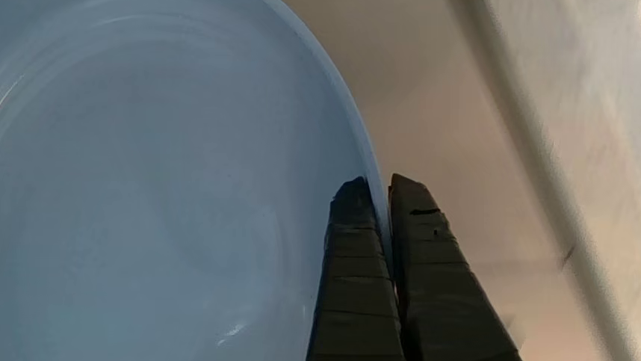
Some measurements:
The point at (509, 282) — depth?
0.360m
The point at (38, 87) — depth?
0.211m
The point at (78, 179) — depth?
0.206m
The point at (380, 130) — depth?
0.391m
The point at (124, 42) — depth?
0.199m
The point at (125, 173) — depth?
0.205m
